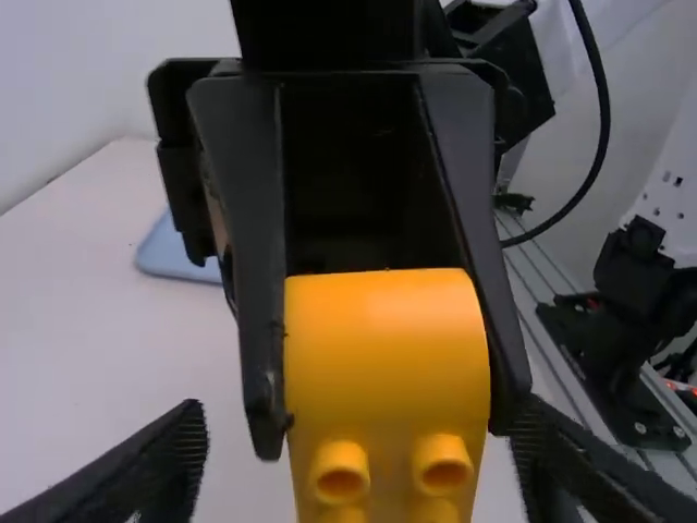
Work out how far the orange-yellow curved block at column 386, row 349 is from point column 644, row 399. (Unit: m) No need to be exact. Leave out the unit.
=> 0.49
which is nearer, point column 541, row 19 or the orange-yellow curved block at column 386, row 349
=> orange-yellow curved block at column 386, row 349
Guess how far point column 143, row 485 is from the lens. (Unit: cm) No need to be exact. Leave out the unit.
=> 6
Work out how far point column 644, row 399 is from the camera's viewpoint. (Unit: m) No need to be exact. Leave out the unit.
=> 0.44
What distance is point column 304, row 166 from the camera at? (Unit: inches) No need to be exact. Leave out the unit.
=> 5
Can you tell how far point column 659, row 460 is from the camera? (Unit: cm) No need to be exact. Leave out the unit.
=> 40
